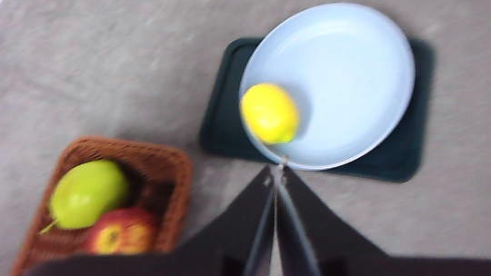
With x growing to the right, is centre_x minus the blue plate near [340, 57]'s x greater than zero?
No.
Should a person facing the camera turn left to look at the blue plate near [340, 57]?
Yes.
Suppose the arm on whichever side of the frame is closer handles the basket near [158, 170]. Is that the left-side arm?
Yes.
If the black tray near [395, 161] were pushed sideways toward the image's nearest edge, would it go right or left?
Right.
Panning which way, left or right, would bring the basket near [158, 170] through the centre of the view before it exits?
Left.
